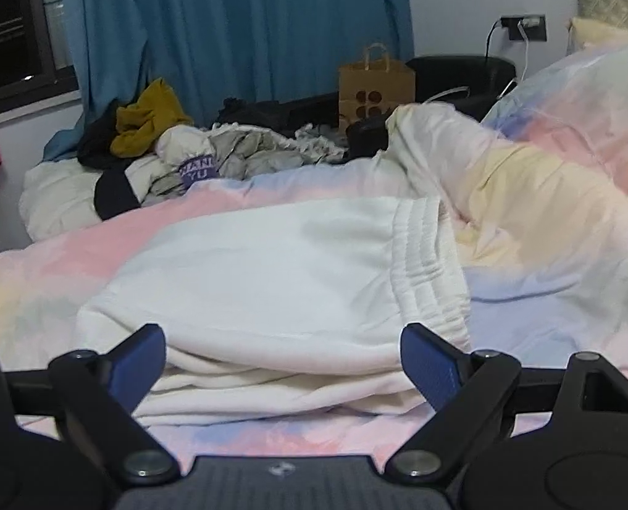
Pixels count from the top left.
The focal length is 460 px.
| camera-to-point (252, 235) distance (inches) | 18.4 |
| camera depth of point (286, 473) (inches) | 2.2 |
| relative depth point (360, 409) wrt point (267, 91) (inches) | -54.0 |
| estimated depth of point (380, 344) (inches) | 12.8 |
